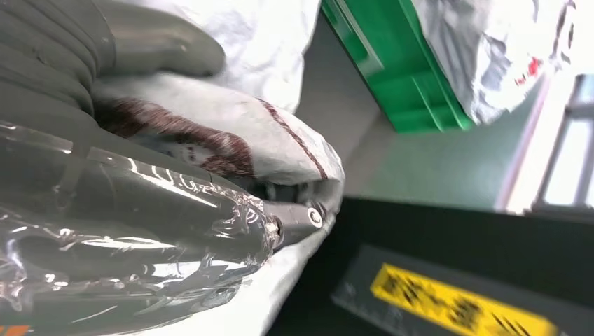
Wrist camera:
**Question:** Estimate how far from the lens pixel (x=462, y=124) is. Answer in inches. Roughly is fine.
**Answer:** 13 inches

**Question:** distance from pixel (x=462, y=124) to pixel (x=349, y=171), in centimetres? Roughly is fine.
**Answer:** 14 centimetres

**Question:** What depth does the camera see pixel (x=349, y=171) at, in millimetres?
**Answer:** 355 millimetres

